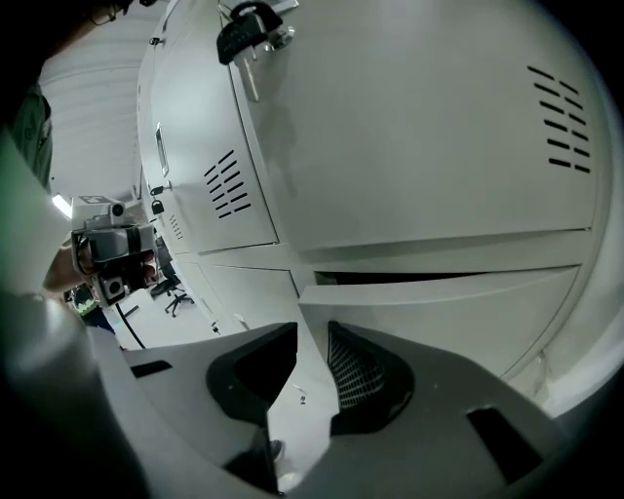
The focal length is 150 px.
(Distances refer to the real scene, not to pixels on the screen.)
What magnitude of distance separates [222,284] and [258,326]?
0.111 m

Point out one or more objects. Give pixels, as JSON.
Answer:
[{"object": "black tag", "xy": [244, 29]}, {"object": "ajar door", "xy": [458, 321]}]

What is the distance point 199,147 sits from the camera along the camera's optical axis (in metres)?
0.123

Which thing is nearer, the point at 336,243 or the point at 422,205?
the point at 422,205

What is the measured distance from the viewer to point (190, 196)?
0.171 meters

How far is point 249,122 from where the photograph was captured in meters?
0.090

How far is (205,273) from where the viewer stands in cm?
29.3

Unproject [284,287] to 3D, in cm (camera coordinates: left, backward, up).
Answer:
(3.2, -16.4, -4.3)

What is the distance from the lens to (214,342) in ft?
0.182

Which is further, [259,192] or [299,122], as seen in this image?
[259,192]

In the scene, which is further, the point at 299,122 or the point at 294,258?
the point at 294,258

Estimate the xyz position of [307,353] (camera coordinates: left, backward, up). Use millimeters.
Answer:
(9, -230, -182)

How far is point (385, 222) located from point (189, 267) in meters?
0.486

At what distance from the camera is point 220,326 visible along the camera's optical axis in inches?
20.39

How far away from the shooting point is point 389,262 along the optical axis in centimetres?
9.3

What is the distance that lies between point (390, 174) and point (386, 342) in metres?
0.088

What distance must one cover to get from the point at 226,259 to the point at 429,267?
237 mm

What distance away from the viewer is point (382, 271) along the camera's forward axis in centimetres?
9.9
